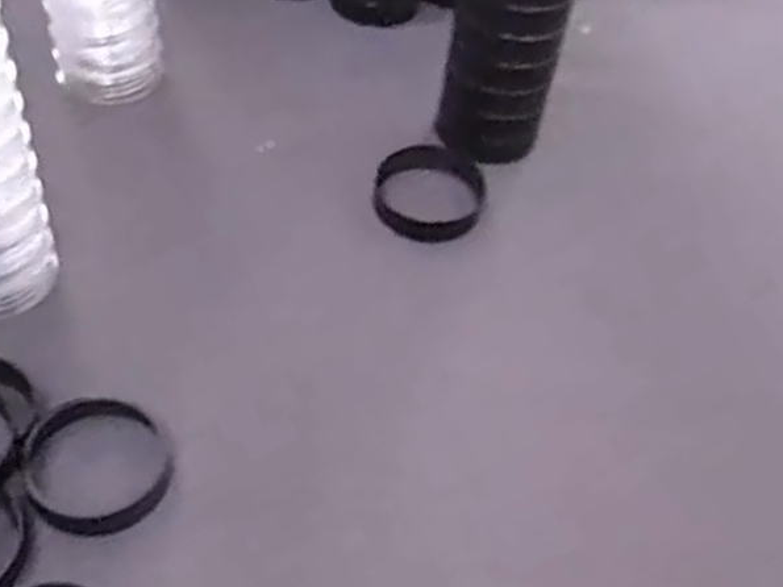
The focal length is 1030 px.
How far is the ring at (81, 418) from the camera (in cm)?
49.6
